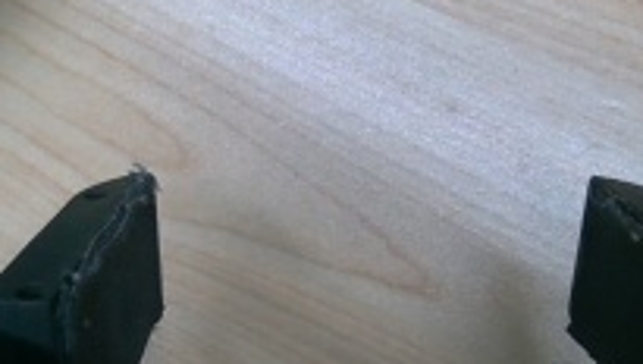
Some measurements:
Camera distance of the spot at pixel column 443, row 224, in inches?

4.7 inches.

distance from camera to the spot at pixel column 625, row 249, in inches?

3.3 inches.

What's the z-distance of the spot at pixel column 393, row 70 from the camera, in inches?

5.1 inches.

